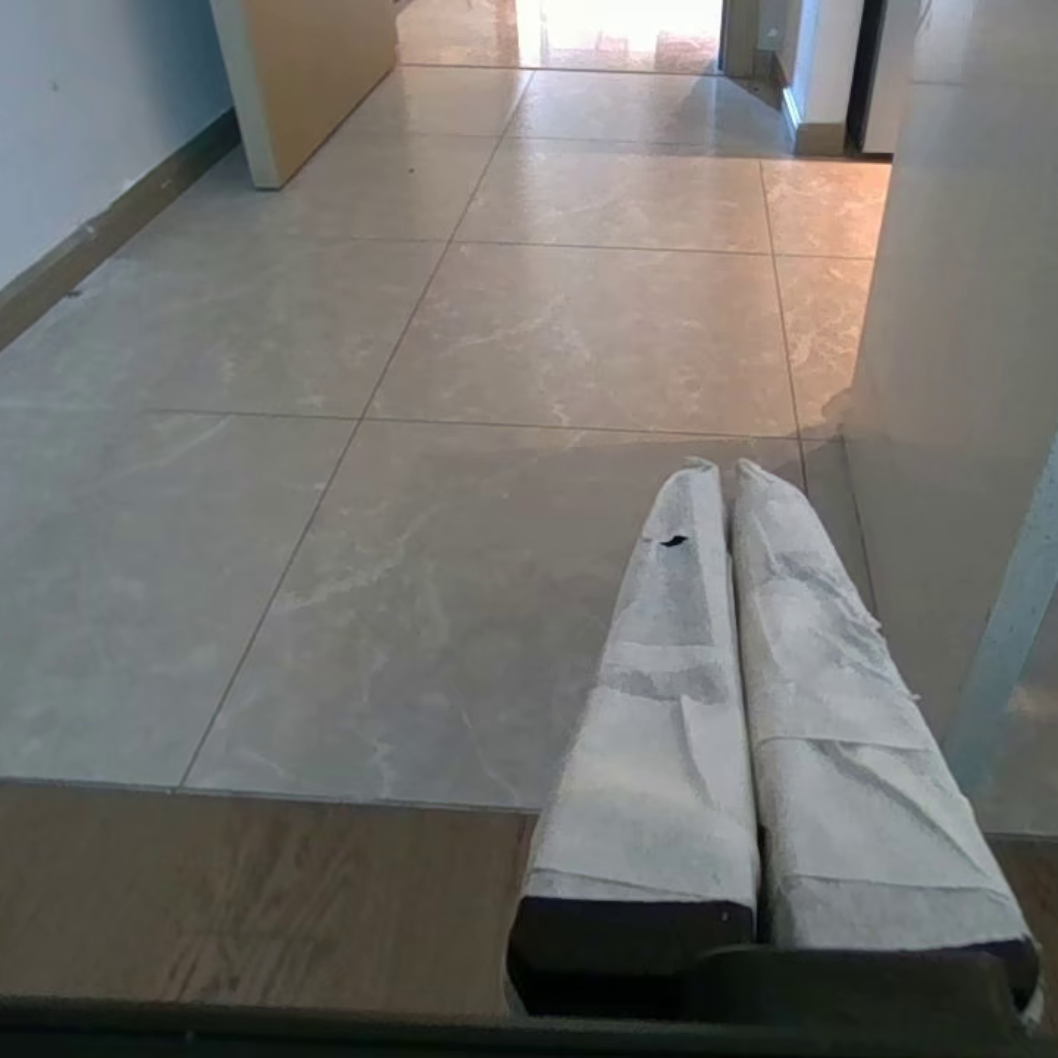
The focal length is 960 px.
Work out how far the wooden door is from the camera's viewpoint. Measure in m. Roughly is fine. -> 2.07 m
